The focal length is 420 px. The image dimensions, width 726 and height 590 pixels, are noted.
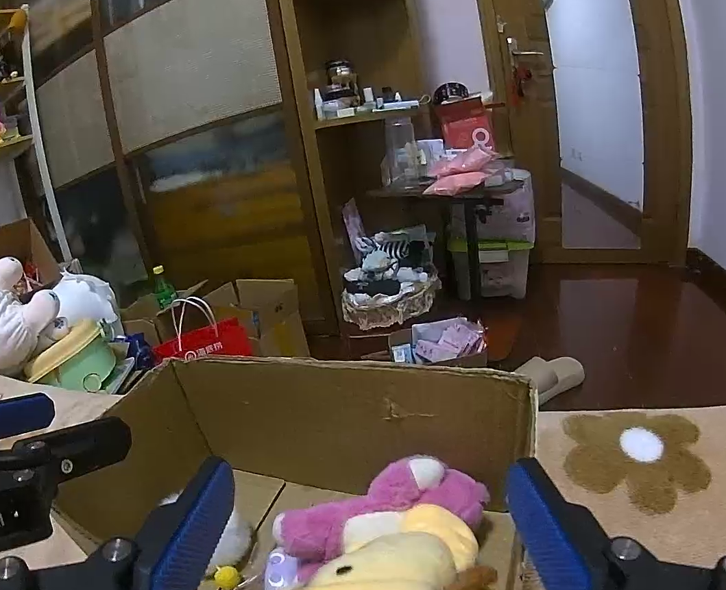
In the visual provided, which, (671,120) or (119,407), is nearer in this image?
(119,407)

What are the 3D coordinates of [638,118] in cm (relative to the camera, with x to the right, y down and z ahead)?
(115.2, -79.7, 141.6)

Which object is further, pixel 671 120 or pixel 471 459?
pixel 671 120

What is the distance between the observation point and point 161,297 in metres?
1.142

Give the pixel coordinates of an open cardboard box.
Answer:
[346,417]

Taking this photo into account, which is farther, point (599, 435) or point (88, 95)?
point (88, 95)

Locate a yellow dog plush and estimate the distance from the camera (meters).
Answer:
[380, 588], 0.116 meters

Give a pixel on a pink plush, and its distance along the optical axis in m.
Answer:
[380, 503], 0.200 m

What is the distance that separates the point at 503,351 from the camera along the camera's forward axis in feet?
3.858

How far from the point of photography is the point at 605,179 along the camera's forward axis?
1.576 metres

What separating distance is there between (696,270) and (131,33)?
2442 mm

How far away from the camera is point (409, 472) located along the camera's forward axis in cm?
20.4

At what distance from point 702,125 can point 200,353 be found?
6.848ft

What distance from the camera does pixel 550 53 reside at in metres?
1.390

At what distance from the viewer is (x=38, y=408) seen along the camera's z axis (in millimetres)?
167

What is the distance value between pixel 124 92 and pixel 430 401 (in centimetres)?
149.8

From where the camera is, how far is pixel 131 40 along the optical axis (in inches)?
42.98

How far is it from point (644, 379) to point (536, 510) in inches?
46.51

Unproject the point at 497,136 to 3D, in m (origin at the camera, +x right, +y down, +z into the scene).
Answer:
(0.531, -0.654, 1.569)

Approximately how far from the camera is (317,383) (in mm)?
238
